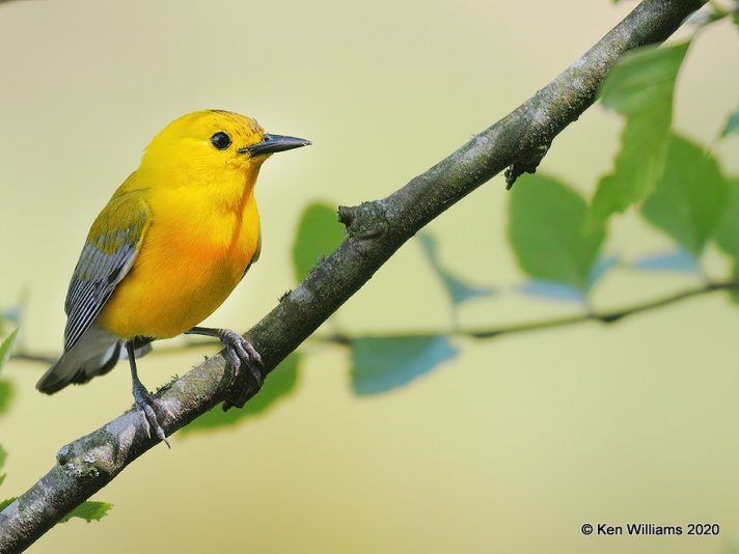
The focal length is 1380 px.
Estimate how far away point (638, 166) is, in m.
0.230
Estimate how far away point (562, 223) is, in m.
0.303
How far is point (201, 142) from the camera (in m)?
0.447
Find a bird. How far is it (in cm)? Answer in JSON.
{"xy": [167, 253], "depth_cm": 41.4}
